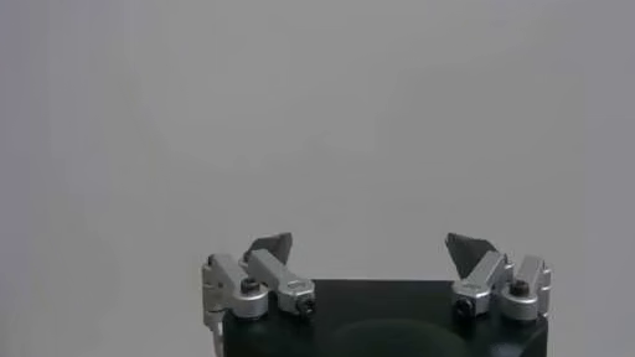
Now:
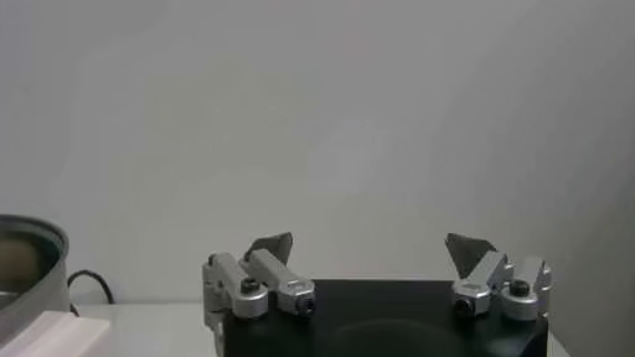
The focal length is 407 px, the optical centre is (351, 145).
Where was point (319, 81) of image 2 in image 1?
[552, 338]
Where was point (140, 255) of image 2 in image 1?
out of view
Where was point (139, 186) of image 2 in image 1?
out of view
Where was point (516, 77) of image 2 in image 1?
out of view
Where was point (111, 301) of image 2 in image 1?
out of view
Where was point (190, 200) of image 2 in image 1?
out of view
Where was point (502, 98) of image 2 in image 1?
out of view
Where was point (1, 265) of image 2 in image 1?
out of view
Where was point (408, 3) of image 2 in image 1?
out of view
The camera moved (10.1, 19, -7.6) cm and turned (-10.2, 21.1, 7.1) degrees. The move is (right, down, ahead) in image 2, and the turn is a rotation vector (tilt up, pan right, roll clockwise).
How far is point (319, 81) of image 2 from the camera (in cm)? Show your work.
Same point in image 1: (552, 338)
Lens distortion: small
Corrected for the turn = (552, 338) rotated by (10.2, -21.1, -7.1) degrees = (396, 227)
Disparity in y = 227 - 81 = 146 px
Pixels from centre = 227 - 145 = 82 px
Depth = (focal length * move down - pixels from centre * move ahead) / disparity = (407 * 19 - 82 * (-7.6)) / 146 = (7733 - (-623.2)) / 146 = 8356.2 / 146 = 57.2 cm
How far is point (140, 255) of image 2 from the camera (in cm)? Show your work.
Same point in image 1: out of view, so can't triangulate
Depth ≈ 60.6 cm
